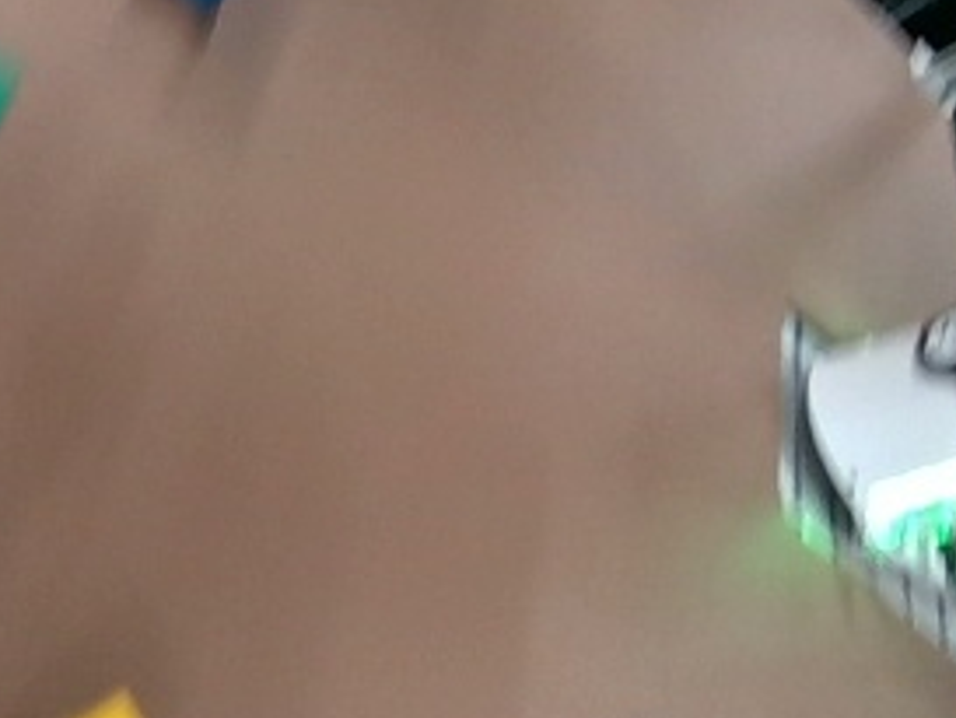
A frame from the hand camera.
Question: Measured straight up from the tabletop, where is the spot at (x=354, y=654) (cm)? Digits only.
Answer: 0.0

